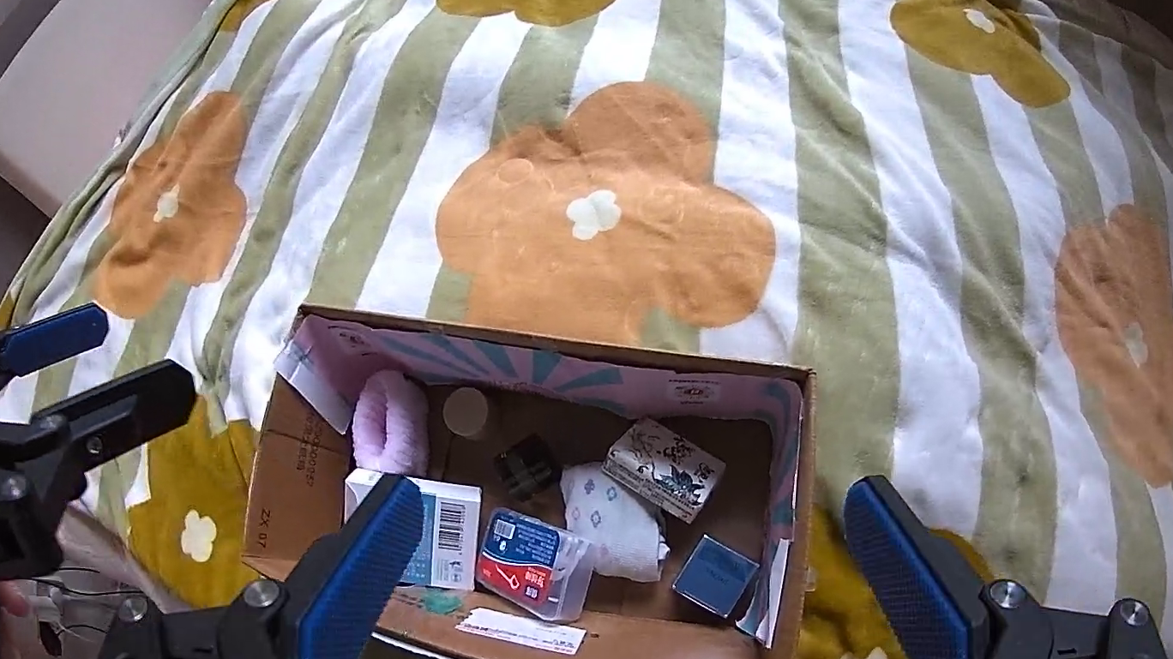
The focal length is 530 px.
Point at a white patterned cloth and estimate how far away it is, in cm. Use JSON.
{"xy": [616, 517], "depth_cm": 28.1}
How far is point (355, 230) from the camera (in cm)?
41.2
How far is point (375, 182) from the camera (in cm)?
42.8
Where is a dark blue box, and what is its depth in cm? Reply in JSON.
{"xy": [714, 577], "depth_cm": 26.6}
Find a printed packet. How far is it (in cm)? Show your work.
Pixel: (663, 465)
Edges: (617, 440), (709, 496)
Apparent size = √((709 − 617)² + (496 − 440)²) = 108 px
Physical size ≈ 6.0 cm
Distance from the camera = focal length × physical size ÷ apparent size = 530 × 6.0 ÷ 108 = 29.4 cm
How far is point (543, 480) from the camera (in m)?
0.303
